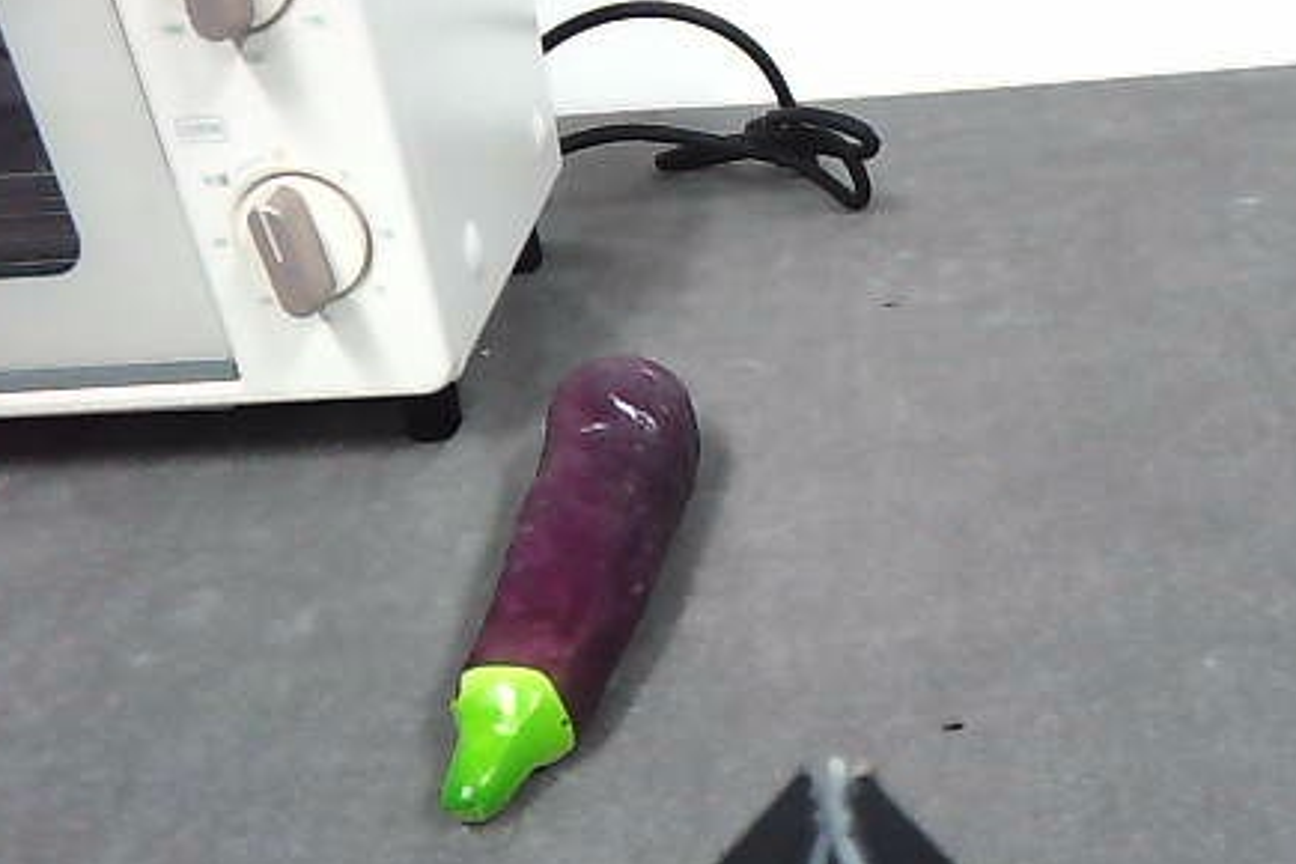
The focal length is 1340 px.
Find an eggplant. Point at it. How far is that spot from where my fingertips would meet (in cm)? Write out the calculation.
Where the fingertips would meet: at (841, 802), depth: about 13.4 cm
Eggplant: at (612, 490), depth: about 34.5 cm
Forward = object depth - fingertip depth = 34.5 - 13.4 = 21.1 cm
Right of the fingertips: about -5.9 cm
Down from the fingertips: about -4.0 cm
Distance = sqrt(forward^2 + right^2 + down^2) = sqrt(21.1^2 + (-5.9)^2 + (-4.0)^2) = 22.3 cm
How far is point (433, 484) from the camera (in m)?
0.421
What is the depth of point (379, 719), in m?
0.328
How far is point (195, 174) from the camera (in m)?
0.369
